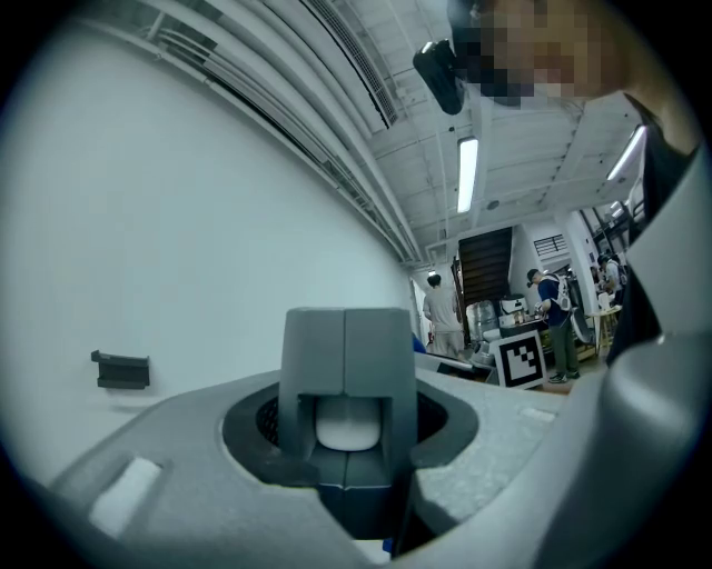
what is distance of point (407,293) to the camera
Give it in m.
3.567m.
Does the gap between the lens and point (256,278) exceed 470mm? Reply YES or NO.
YES.
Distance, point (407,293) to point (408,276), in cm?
69.7cm.
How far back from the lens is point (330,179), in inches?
53.8in.
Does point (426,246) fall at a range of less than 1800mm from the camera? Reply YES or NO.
NO.
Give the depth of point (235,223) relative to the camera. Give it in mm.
682mm.
